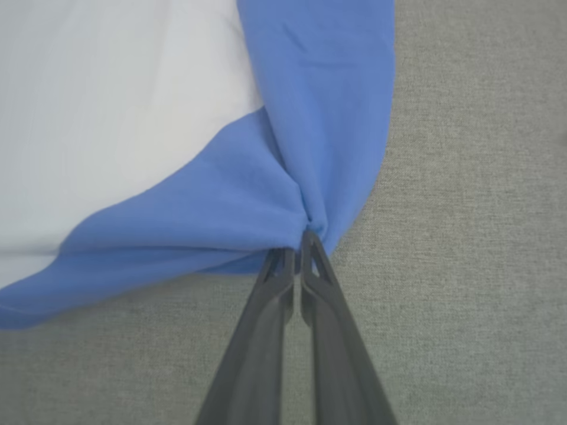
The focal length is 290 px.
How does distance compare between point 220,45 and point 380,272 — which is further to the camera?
point 220,45

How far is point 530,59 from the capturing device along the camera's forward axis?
0.586ft

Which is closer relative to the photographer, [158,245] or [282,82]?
[158,245]

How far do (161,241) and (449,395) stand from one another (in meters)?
0.151

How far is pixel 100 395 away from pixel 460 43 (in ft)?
0.956

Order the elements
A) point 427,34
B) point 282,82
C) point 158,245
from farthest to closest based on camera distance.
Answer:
point 427,34
point 282,82
point 158,245

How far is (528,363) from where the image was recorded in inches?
5.22

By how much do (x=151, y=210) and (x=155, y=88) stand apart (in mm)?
85

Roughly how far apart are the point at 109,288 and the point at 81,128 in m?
0.097

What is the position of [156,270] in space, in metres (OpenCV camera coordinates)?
(-0.059, 0.027, 0.137)

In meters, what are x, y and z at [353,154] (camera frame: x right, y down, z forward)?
(0.035, -0.028, 0.143)

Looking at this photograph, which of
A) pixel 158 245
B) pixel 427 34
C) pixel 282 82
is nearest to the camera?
pixel 158 245

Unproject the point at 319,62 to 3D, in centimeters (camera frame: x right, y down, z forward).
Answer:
(2.1, -8.6, 16.6)

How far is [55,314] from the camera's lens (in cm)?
15.2

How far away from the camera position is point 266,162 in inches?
5.52

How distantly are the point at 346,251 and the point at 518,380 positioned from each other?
0.099 meters

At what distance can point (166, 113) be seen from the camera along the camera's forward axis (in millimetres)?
171

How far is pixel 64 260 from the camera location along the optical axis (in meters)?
0.148

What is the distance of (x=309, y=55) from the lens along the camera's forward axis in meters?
0.167

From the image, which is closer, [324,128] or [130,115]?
[324,128]

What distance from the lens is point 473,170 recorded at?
15.5 centimetres

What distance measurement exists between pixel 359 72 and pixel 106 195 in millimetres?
155

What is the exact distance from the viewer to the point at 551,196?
0.151 metres
